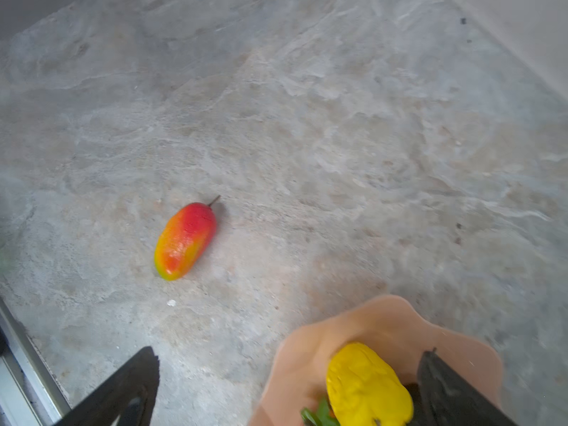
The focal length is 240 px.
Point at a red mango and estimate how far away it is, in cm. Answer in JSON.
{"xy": [185, 238], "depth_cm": 25.0}
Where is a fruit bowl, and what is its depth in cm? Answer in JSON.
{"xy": [303, 351], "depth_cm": 25.3}
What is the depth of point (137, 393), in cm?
8.0
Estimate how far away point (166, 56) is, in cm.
35.8
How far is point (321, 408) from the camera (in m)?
0.241
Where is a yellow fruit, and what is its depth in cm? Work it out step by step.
Location: (370, 396)
Edges: (326, 384), (401, 384)
Size in the image = 401 - 326 = 75 px
Actual size ≈ 6.4 cm
Distance = focal length * actual size / size in the image = 240 * 6.4 / 75 = 20.5 cm
